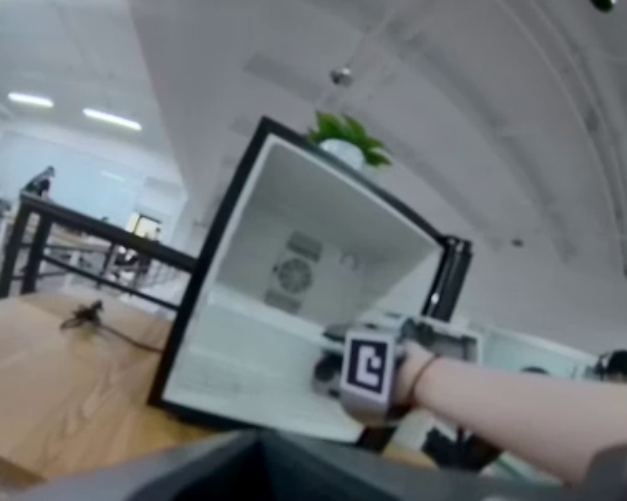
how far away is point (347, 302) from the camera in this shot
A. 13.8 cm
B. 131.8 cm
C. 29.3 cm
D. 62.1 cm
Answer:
D.
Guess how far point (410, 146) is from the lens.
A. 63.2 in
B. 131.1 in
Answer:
B.
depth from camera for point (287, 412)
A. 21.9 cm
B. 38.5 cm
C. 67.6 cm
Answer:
B.
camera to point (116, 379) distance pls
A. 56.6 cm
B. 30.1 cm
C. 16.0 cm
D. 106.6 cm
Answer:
B.
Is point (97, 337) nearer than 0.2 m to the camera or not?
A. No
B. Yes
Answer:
A.
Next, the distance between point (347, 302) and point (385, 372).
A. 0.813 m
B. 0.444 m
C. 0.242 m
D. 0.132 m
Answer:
B.
